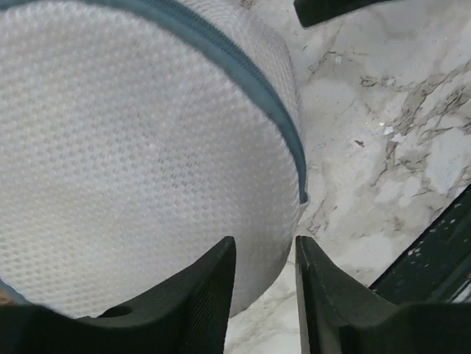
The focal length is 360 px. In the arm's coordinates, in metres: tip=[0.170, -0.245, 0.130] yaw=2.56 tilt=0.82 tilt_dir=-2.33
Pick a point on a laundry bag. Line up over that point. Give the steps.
Laundry bag: pixel (118, 156)
Spot straight below the gripper: (261, 238)
Error right in the picture ~ -0.060 m
Error up in the picture ~ 0.036 m
Picture right, in the arm's axes = (cos(yaw), sin(yaw)) = (cos(2.56), sin(2.56)) = (-0.836, 0.549)
Picture up, in the arm's axes = (-sin(yaw), cos(yaw)) = (-0.549, -0.836)
Move = error right * picture right + error up * picture up = -0.060 * (-0.836, 0.549) + 0.036 * (-0.549, -0.836) = (0.030, -0.063) m
New position = tip + move = (0.170, -0.245) + (0.030, -0.063) = (0.200, -0.308) m
Length of the move = sqrt(0.030**2 + (-0.063)**2) = 0.070 m
Already lined up (within 0.02 m)? 0.070 >= 0.02, so no
